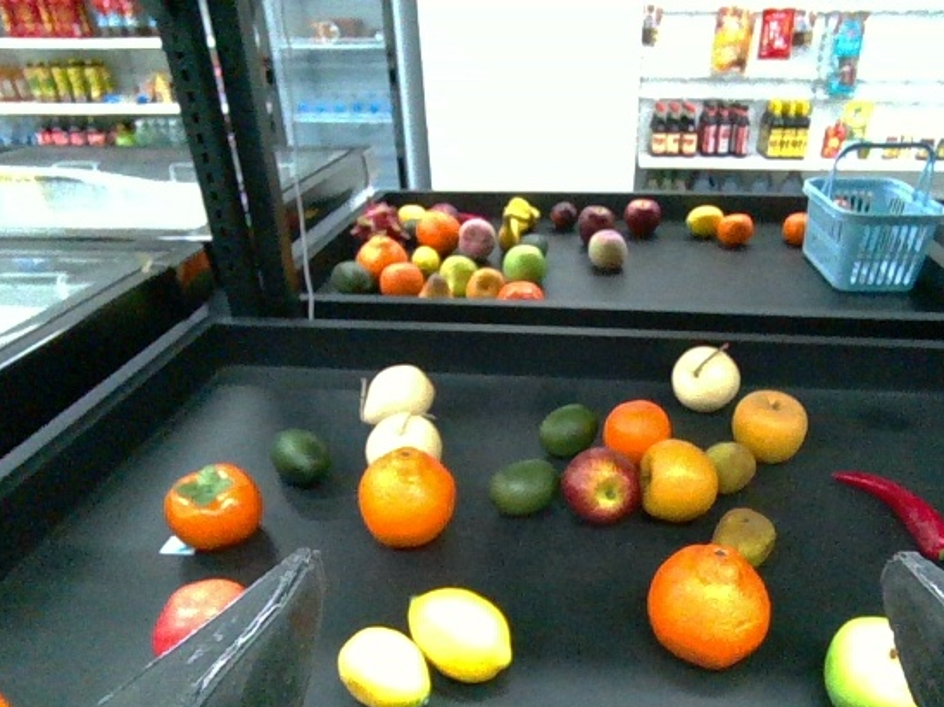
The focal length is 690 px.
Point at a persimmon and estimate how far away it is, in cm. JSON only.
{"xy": [211, 504], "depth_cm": 67.7}
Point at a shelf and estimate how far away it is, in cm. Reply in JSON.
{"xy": [560, 569], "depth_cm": 70.3}
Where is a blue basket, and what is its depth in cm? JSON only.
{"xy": [872, 233], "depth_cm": 132.4}
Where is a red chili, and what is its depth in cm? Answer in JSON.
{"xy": [905, 511], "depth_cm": 73.8}
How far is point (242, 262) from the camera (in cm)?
101.6
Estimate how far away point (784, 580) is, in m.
0.688
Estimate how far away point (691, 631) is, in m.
0.564
